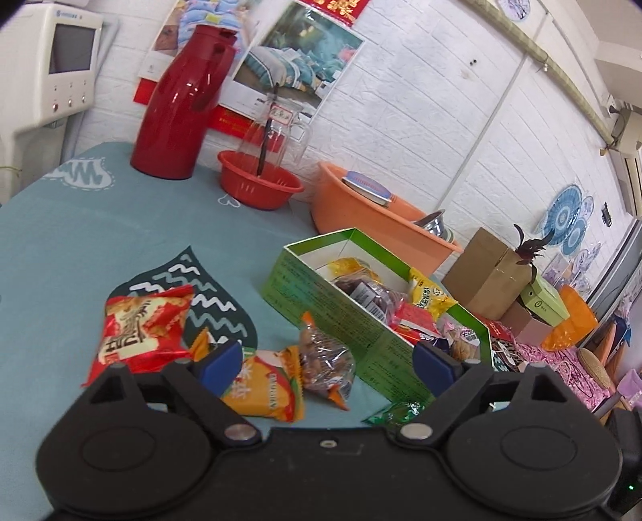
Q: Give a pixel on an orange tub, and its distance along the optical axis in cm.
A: (373, 225), 50.1cm
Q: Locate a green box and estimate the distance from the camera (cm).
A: (321, 301), 29.6cm
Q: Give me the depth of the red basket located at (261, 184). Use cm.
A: 49.3
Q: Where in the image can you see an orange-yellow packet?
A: (267, 387)
